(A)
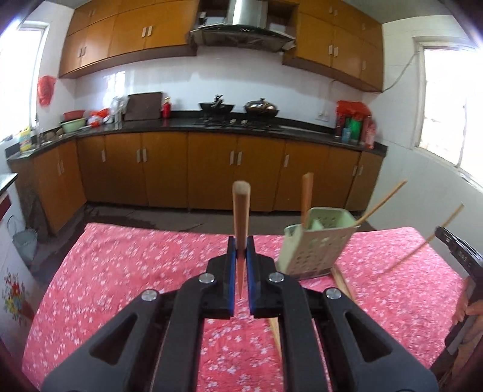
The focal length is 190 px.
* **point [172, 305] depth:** 6 cm
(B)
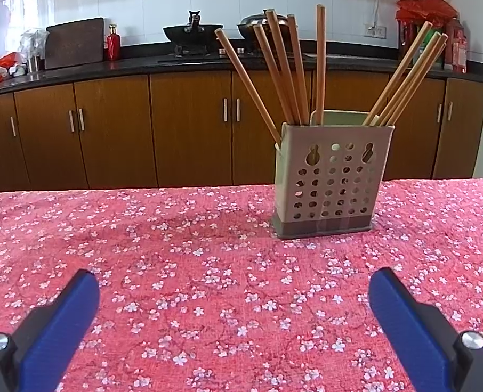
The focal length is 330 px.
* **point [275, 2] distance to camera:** 172 cm
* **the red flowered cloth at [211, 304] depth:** 29 cm
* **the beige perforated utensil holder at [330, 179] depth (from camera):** 36 cm
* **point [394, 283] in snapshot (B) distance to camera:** 10 cm
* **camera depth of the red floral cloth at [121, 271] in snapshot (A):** 29 cm
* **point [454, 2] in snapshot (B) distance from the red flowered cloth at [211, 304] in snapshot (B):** 241 cm
